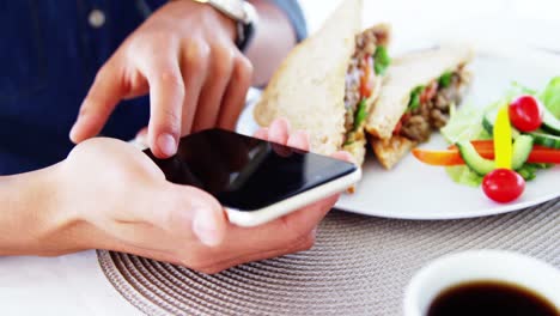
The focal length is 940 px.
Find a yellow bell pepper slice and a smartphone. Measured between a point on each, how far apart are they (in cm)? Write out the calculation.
Yellow bell pepper slice: pixel (503, 139), depth ≈ 64.4 cm
Smartphone: pixel (254, 175), depth ≈ 49.4 cm
Difference across the image ≈ 16.7 cm
Depth difference = 64.4 - 49.4 = 15.0 cm
Straight-line distance = √(difference across the image² + depth difference²) = √(16.7² + 15.0²) = 22.4 cm
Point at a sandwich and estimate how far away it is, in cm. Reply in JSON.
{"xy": [417, 99], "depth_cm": 75.1}
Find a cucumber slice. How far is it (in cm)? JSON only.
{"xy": [491, 164], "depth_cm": 63.9}
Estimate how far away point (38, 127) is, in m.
0.768
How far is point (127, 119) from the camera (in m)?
0.813
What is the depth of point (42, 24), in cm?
74.8
